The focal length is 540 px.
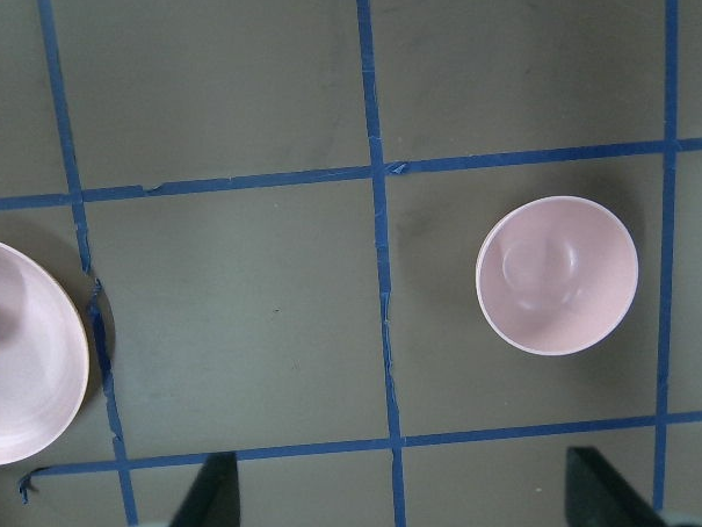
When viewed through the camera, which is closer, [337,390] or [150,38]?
[150,38]

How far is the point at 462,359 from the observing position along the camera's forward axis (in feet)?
1.495

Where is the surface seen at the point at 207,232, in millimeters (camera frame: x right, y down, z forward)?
(-116, -25, 435)

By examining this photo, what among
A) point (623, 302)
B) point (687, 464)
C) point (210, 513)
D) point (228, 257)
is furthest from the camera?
point (687, 464)

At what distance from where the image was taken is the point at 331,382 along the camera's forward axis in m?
0.459

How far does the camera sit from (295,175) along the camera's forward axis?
427 millimetres

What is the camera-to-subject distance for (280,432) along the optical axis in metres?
0.467

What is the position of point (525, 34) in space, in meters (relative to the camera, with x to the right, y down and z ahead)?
(0.132, -0.174, 0.408)

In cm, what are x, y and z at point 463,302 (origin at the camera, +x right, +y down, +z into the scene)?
(9.4, 3.2, 44.7)

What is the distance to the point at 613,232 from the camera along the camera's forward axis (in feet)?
1.283

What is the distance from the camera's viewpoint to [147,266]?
0.440 m

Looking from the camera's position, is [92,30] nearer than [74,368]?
Yes

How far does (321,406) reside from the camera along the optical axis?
0.463 meters

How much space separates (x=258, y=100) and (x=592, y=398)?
373 millimetres

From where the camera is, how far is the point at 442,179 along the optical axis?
1.403 ft

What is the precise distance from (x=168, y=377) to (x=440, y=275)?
0.802ft

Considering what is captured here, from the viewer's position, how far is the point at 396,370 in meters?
0.457

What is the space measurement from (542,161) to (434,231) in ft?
0.330

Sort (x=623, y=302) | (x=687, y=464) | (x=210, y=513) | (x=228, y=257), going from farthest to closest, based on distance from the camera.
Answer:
1. (x=687, y=464)
2. (x=228, y=257)
3. (x=623, y=302)
4. (x=210, y=513)

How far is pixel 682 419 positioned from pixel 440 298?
242 mm

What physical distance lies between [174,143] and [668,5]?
391 mm

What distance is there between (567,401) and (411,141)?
0.260 m

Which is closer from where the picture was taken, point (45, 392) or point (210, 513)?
point (210, 513)
